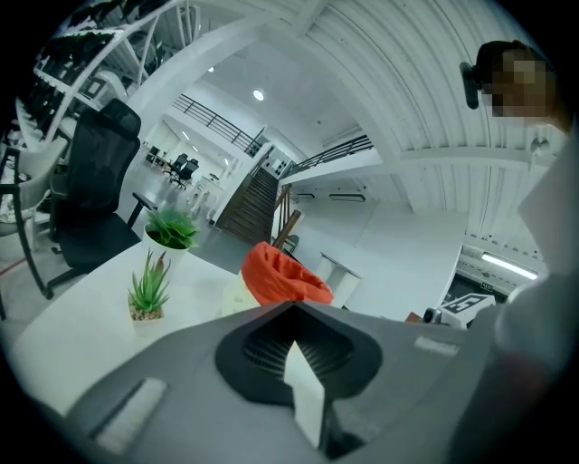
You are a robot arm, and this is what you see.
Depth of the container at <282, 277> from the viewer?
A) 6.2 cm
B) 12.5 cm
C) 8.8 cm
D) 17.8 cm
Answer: D
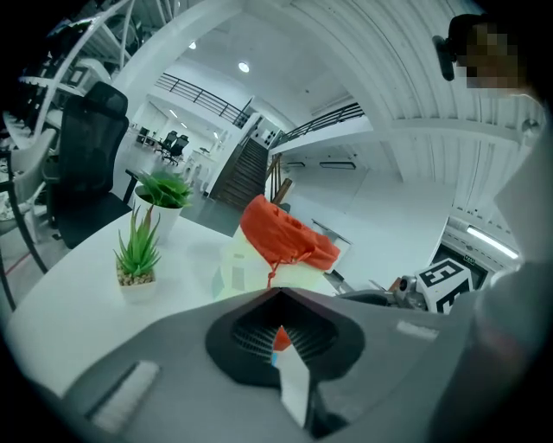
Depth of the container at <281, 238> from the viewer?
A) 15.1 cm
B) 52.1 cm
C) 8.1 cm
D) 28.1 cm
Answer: A
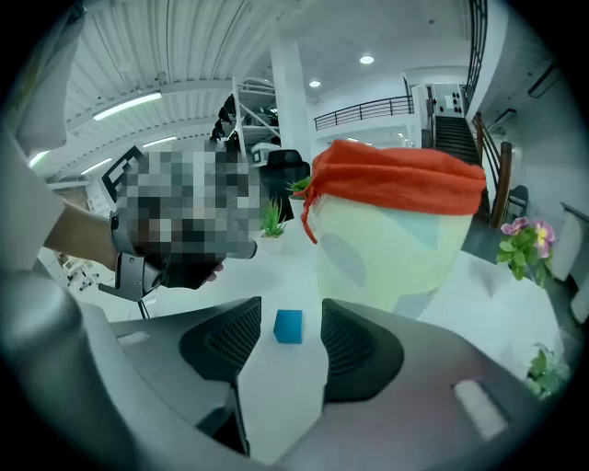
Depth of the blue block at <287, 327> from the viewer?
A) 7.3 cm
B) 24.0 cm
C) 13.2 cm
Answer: C
